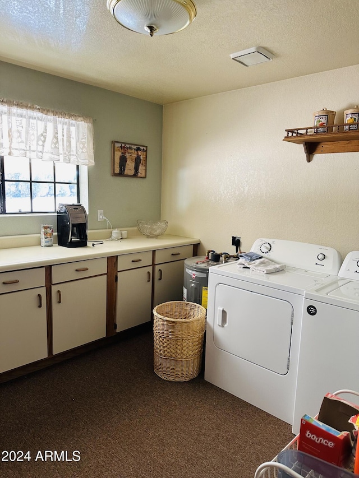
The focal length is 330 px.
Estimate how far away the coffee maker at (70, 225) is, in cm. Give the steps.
Edges: (72, 204), (72, 247)
Actual span ≈ 38.0 cm
Span in pixels = 247 - 204 = 43 px
Distance = focal length · actual span / span in pixels = 330 · 38.0 / 43 = 291.6 cm
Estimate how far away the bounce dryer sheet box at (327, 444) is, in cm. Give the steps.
Edges: (299, 432), (350, 454)
Actual span ≈ 16.4 cm
Span in pixels = √((350 - 299)² + (454 - 432)²) = 56 px
Distance = focal length · actual span / span in pixels = 330 · 16.4 / 56 = 96.6 cm
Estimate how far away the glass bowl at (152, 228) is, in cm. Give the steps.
Edges: (136, 226), (167, 226)
Actual span ≈ 33.8 cm
Span in pixels = 167 - 136 = 31 px
Distance = focal length · actual span / span in pixels = 330 · 33.8 / 31 = 359.8 cm
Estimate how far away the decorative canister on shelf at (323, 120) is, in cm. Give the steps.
Edges: (324, 108), (324, 132)
Actual span ≈ 17.8 cm
Span in pixels = 132 - 108 = 24 px
Distance = focal length · actual span / span in pixels = 330 · 17.8 / 24 = 244.8 cm
